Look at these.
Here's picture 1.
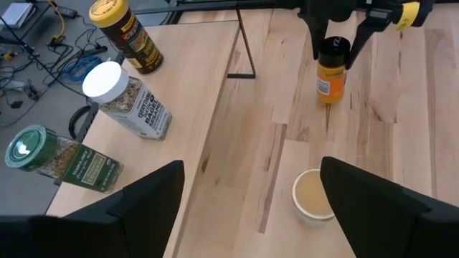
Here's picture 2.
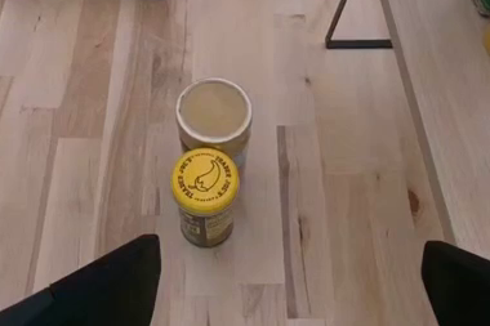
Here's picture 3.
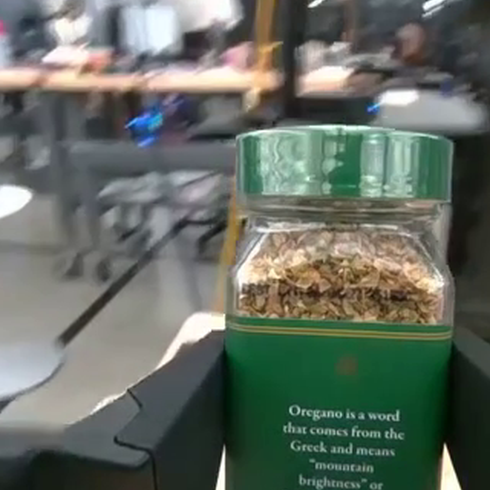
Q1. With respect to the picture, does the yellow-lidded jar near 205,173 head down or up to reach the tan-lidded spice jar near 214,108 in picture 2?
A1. up

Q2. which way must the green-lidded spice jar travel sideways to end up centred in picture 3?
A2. left

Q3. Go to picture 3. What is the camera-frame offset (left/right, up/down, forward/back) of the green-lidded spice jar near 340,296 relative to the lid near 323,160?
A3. right by 0.3 centimeters / down by 2.3 centimeters / forward by 0.2 centimeters

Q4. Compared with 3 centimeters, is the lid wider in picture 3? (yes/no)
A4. no

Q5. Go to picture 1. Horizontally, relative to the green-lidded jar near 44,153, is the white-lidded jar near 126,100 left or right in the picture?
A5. right

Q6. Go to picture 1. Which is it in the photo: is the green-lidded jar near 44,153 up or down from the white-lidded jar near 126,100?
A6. down

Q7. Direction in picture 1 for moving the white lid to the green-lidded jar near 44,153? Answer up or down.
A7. down

